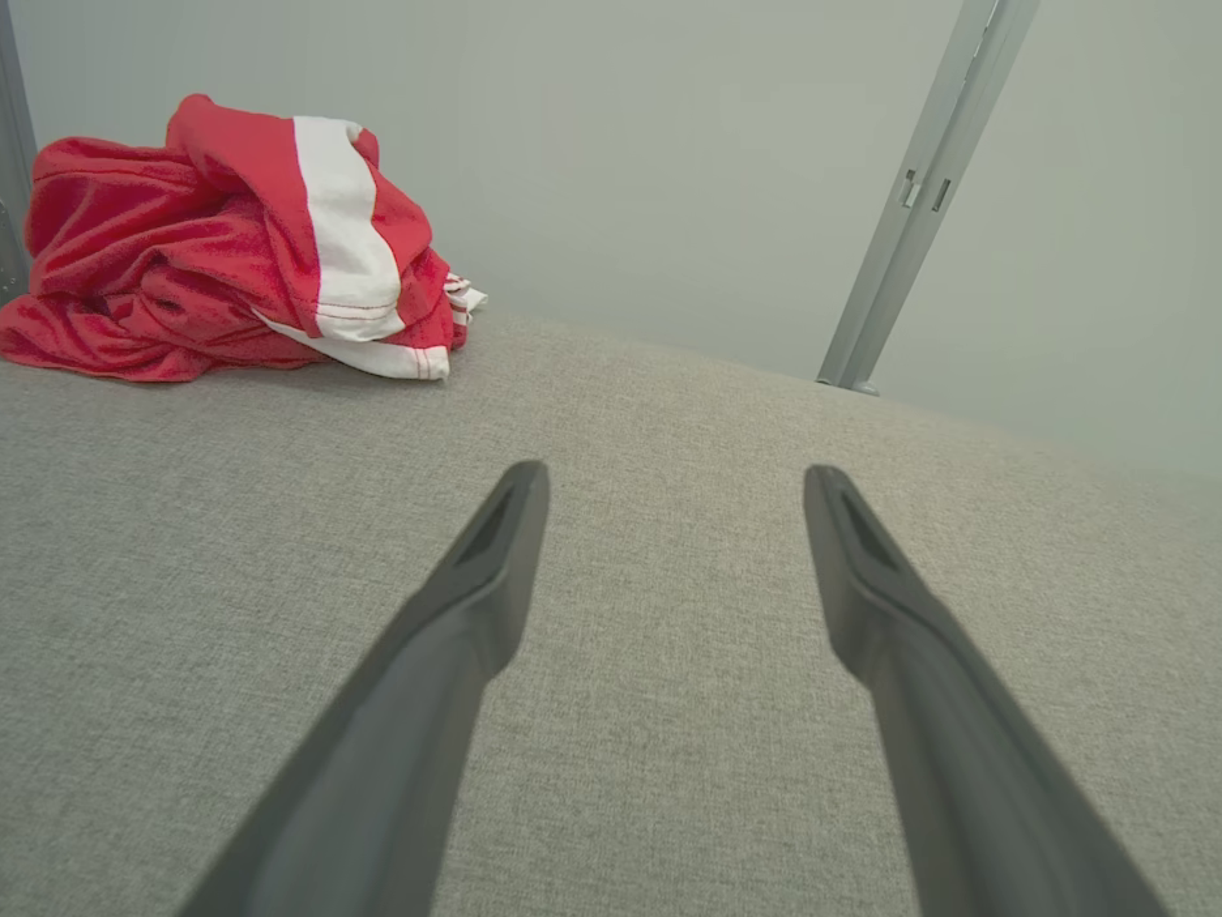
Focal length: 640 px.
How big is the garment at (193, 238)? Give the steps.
Actual span ≈ 20.8 cm
Edges: (25, 238), (430, 238)
Apparent span = 430 − 25 = 405 px
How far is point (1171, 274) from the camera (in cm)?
74.1
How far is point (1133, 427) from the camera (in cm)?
85.1
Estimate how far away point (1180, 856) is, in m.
0.217
